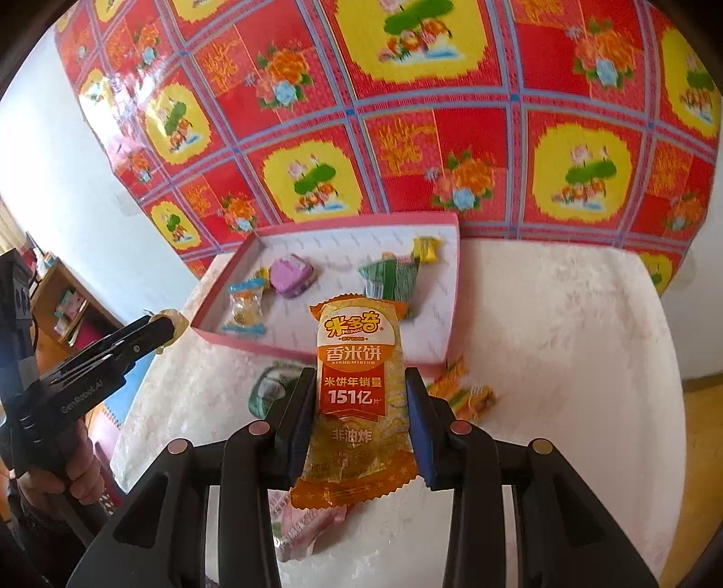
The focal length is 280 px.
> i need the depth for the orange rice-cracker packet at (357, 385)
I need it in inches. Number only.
4
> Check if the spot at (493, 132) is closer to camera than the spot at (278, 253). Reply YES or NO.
YES
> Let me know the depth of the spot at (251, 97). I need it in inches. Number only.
8
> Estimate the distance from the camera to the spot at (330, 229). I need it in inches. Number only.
13
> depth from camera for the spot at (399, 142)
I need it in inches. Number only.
9
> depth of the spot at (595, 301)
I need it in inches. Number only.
7
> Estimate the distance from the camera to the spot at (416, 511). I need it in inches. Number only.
6
